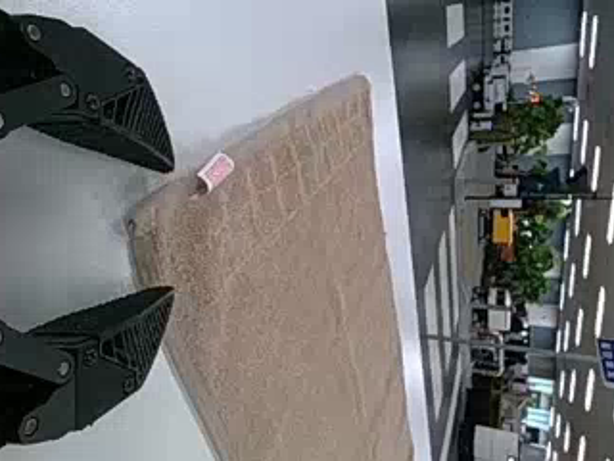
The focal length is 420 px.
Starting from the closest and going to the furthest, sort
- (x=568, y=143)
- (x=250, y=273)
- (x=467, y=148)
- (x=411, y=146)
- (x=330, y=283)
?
(x=250, y=273), (x=330, y=283), (x=411, y=146), (x=467, y=148), (x=568, y=143)

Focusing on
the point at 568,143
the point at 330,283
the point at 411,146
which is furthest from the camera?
the point at 568,143

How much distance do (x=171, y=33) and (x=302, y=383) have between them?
0.905ft

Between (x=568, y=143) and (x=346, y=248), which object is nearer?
(x=346, y=248)

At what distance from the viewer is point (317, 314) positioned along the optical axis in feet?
1.212

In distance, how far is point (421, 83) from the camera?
4420mm

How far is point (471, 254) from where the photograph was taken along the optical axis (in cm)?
816.3

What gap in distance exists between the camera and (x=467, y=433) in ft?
25.851

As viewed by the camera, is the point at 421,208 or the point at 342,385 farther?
the point at 421,208

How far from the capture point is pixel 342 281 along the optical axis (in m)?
0.416

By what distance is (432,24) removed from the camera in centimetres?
485.7

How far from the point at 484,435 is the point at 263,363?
29.041 feet

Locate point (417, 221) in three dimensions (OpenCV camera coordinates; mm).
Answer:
(1176, -92, 4381)

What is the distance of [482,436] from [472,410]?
713mm

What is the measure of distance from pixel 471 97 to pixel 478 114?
1.475ft

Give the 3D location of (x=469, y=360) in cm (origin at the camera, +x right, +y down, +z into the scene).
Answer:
(327.7, 261.5, 825.7)

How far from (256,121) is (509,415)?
421.23 inches

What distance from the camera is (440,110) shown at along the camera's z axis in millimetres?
5397

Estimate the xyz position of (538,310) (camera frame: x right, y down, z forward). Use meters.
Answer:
(7.613, 2.621, 13.353)

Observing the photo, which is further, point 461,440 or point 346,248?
point 461,440

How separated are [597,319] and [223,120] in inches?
419.76

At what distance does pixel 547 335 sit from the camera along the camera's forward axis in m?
13.111

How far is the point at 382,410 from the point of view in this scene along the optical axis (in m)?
0.538
